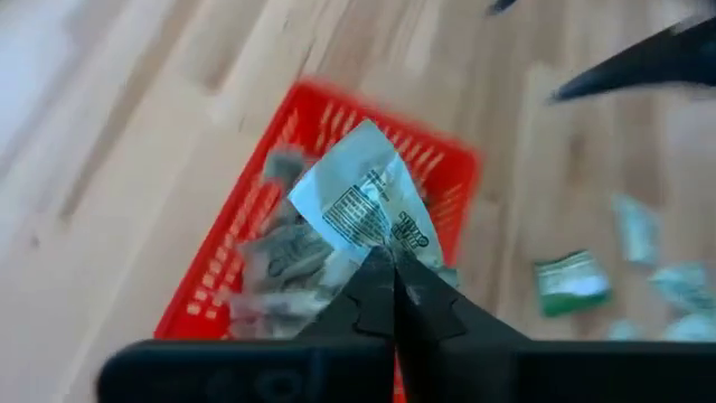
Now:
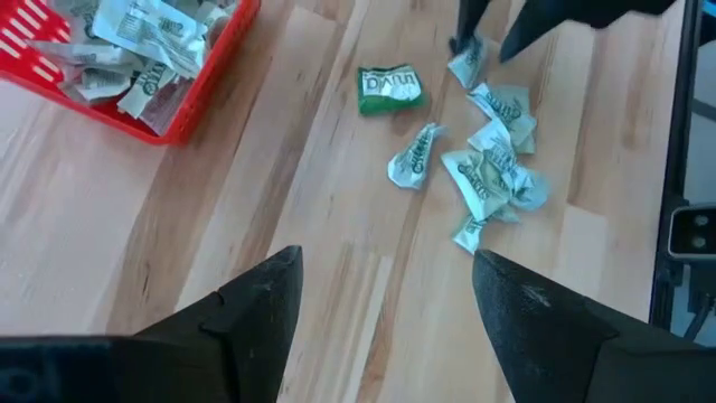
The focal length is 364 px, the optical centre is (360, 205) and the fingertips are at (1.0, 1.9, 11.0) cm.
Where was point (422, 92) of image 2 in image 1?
[607, 284]
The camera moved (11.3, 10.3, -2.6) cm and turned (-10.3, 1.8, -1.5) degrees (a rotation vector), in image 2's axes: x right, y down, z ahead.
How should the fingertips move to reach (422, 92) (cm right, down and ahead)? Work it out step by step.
In image 1: (607, 284)
Lens distortion: small
Without the rotation = (607, 284) rotated by (10.3, -1.8, 1.5) degrees = (584, 222)
Shift in x = 584 - 422 = 162 px
Pixels from centre = 584 - 360 = 224 px
Depth = (focal length * move right - pixels from centre * move ahead) / shift = (364 * 11.3 - 224 * (-2.6)) / 162 = (4113.2 - (-582.4)) / 162 = 4695.6 / 162 = 29.0 cm
Right of the camera = (x - centre x) * depth / focal length = (422 - 360) * 29.0 / 364 = 4.9 cm
Down from the camera = (y - centre y) * depth / focal length = (92 - 205) * 29.0 / 364 = -9.0 cm
Offset = (right, down, depth) - fingertips = (4.9, -9.0, 29.0) - (1.0, 1.9, 11.0) = (3.9, -10.9, 18.0) cm
Between the fingers? no
